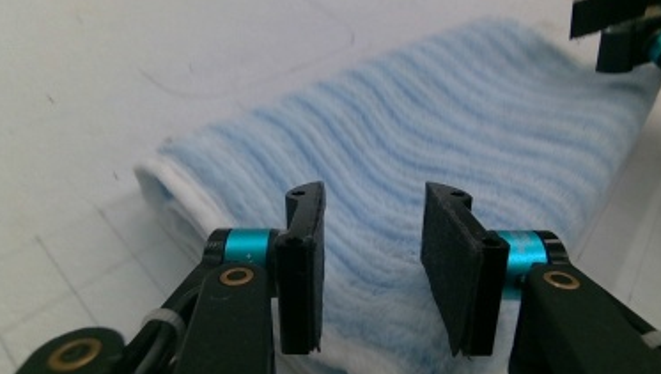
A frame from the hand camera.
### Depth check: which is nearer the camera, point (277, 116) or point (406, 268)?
point (406, 268)

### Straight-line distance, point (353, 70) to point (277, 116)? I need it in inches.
2.2 inches

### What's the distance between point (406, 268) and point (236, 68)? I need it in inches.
5.9 inches

